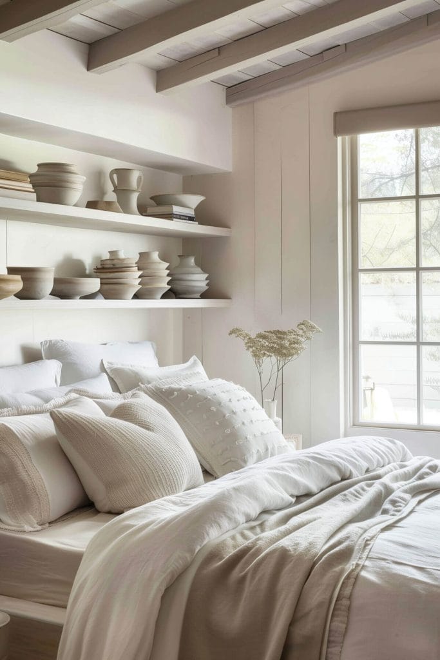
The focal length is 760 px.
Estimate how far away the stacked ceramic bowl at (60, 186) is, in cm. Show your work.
Endpoints: (29, 181), (84, 181)
Actual size ≈ 24.5 cm
Size in the image = 84 - 29 = 55 px
Depth = focal length * actual size / size in the image = 760 * 24.5 / 55 = 338.5 cm
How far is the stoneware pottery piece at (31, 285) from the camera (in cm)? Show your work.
Endpoints: (7, 273), (54, 273)
Actual size ≈ 19.8 cm
Size in the image = 54 - 7 = 47 px
Depth = focal length * actual size / size in the image = 760 * 19.8 / 47 = 320.2 cm
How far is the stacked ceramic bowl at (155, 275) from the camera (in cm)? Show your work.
Endpoints: (153, 251), (153, 299)
Actual size ≈ 25.8 cm
Size in the image = 299 - 251 = 48 px
Depth = focal length * actual size / size in the image = 760 * 25.8 / 48 = 408.5 cm
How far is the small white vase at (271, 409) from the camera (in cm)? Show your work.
Endpoints: (272, 400), (272, 420)
Actual size ≈ 11.1 cm
Size in the image = 420 - 400 = 20 px
Depth = focal length * actual size / size in the image = 760 * 11.1 / 20 = 421.8 cm
